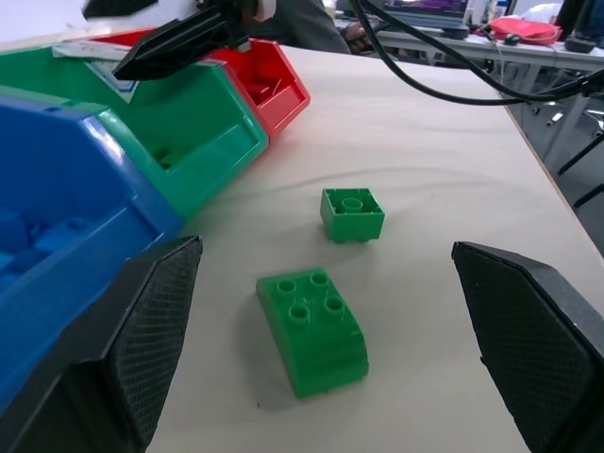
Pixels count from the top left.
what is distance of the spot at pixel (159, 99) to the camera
9.7 inches
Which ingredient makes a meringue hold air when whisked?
egg whites
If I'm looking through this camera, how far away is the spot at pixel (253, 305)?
6.7 inches
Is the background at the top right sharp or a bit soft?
a bit soft
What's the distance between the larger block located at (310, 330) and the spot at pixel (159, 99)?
7.5 inches
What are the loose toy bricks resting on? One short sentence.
They are resting on a pale, flat tabletop.
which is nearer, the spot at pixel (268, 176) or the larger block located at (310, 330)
The larger block located at (310, 330)
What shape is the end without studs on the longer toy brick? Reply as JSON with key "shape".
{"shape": "curved"}
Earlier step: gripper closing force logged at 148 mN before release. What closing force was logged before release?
148 mN
